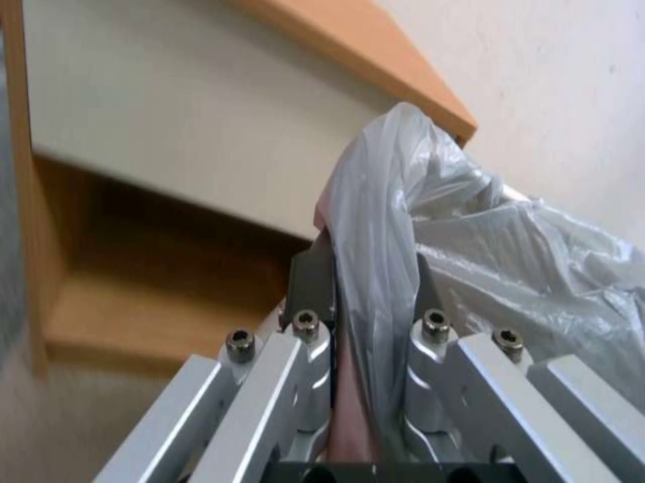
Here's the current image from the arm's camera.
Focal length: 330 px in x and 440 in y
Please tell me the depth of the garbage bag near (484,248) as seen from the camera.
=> 156 mm.
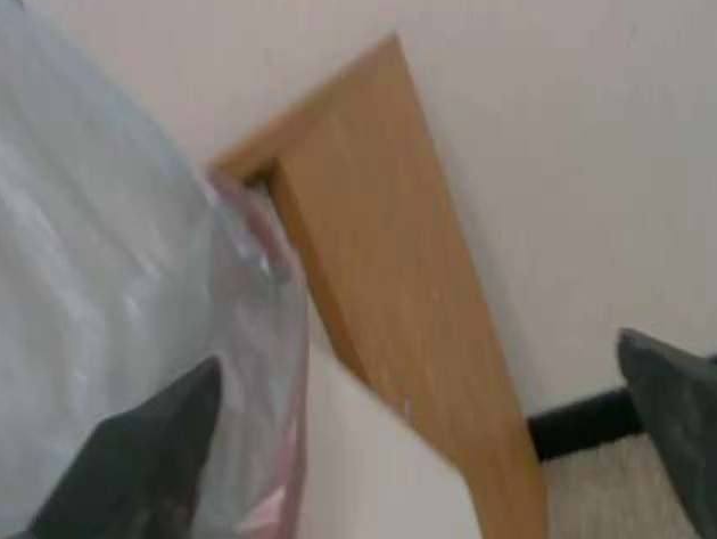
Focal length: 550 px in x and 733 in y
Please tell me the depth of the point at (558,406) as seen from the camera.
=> 715 mm.
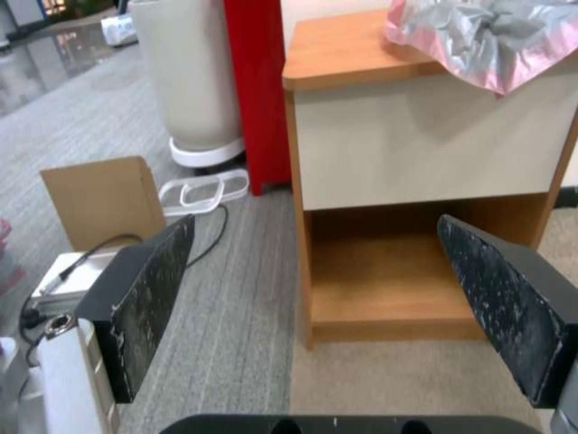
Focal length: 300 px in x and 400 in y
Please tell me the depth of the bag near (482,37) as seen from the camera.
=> 334 mm.
